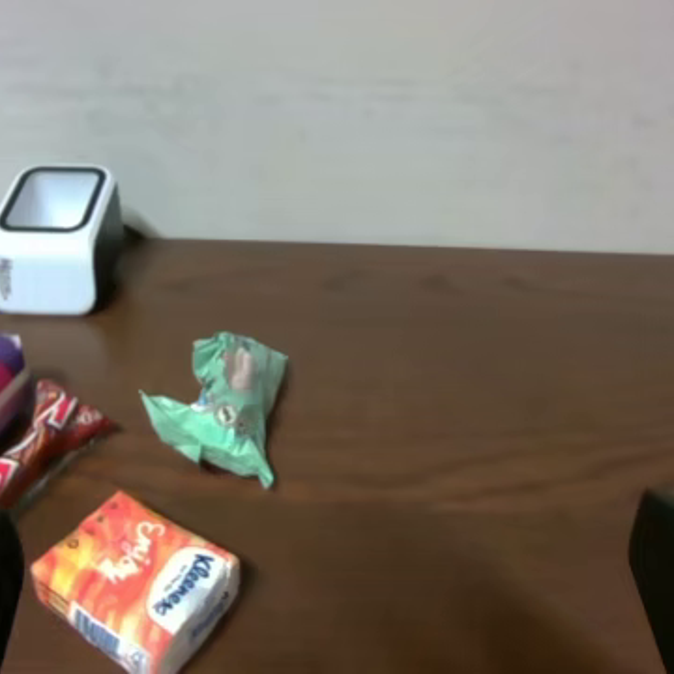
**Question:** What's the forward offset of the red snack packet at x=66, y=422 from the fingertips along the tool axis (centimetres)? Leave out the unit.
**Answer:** 20.5

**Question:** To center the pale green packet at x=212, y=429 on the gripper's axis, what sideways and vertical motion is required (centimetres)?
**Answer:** 5.3 left / 10.3 down

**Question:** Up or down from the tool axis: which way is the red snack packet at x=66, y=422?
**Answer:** down

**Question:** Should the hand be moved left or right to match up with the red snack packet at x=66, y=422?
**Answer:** left

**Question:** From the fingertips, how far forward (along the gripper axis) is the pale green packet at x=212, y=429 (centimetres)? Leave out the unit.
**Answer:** 19.3

